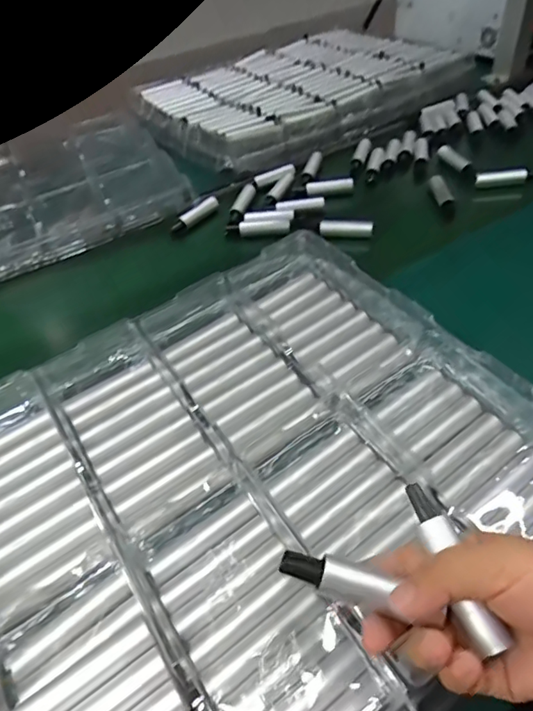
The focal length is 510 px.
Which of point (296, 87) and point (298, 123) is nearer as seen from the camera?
point (298, 123)

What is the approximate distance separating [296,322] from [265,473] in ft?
0.682

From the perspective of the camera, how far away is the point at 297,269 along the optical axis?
548 millimetres

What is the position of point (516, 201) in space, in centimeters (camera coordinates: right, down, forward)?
(34.3, -21.1, 69.5)

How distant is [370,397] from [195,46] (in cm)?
108.2

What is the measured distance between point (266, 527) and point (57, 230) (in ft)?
1.627

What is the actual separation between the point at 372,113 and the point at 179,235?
39.0 centimetres

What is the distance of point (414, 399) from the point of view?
41.6 centimetres

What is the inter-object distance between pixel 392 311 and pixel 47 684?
0.371 meters

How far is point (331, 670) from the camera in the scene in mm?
294

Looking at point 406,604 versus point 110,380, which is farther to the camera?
point 110,380

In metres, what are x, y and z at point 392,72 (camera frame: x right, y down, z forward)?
(0.211, -0.475, 0.850)

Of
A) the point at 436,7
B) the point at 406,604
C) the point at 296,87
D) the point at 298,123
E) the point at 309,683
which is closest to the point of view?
the point at 406,604

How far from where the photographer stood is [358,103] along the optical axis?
800mm

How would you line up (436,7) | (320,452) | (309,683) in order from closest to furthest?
(309,683), (320,452), (436,7)

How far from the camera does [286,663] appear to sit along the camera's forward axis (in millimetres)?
300

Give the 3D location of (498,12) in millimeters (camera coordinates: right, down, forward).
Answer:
(417, -616, 910)

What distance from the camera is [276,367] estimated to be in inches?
18.21

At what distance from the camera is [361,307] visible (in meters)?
0.498

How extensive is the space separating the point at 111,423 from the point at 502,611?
32.3cm

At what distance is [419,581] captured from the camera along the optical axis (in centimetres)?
23.9

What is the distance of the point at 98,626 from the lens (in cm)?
32.8

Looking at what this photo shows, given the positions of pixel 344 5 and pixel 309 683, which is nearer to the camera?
pixel 309 683
